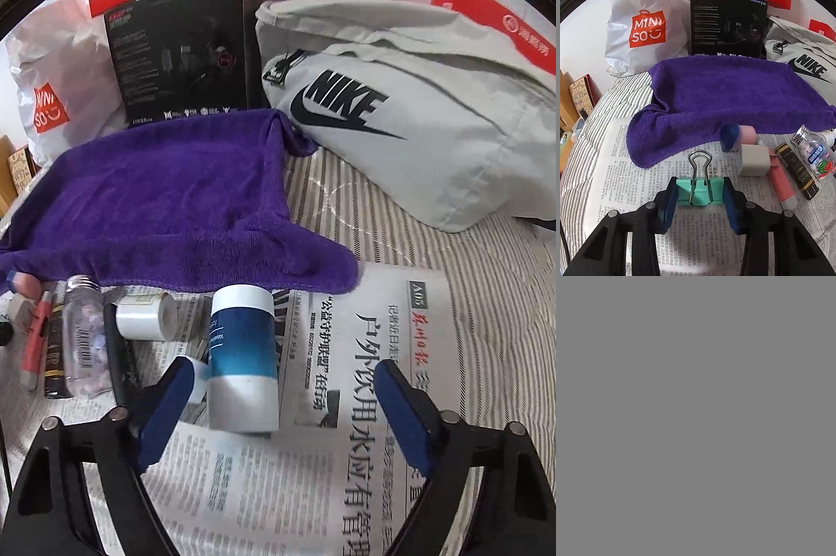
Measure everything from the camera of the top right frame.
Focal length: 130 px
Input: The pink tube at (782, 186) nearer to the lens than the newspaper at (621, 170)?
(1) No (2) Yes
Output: (2) Yes
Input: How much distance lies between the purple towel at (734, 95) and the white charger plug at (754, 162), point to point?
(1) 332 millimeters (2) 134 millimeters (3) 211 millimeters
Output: (2) 134 millimeters
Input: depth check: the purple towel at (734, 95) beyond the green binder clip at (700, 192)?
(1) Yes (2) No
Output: (1) Yes
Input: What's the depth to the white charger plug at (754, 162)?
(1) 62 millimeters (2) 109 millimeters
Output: (2) 109 millimeters
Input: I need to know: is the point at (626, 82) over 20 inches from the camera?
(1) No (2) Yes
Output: (1) No
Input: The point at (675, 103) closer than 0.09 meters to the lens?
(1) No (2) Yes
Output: (1) No
